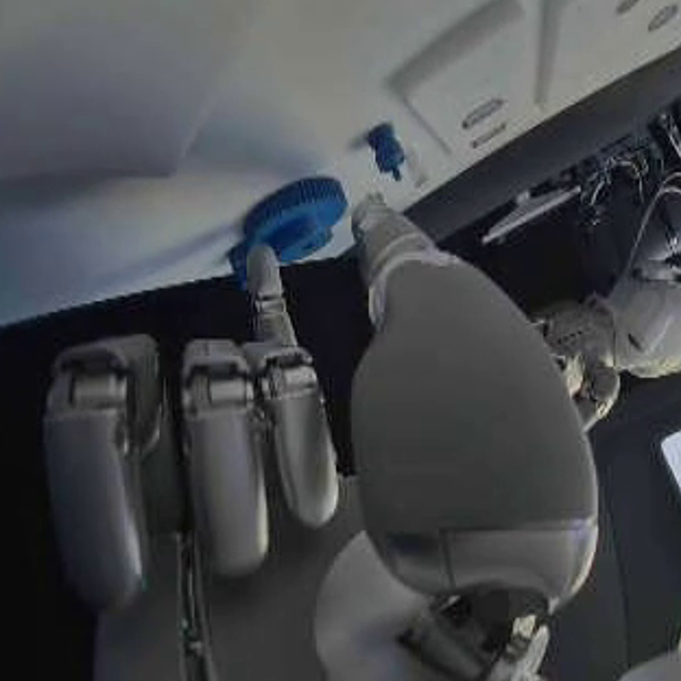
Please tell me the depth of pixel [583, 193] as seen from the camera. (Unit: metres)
1.05
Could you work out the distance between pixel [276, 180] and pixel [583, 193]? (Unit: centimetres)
160
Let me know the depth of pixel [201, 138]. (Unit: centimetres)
8
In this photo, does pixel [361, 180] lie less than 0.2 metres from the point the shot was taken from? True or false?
True.
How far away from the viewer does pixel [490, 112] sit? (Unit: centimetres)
12
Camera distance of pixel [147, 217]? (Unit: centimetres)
10
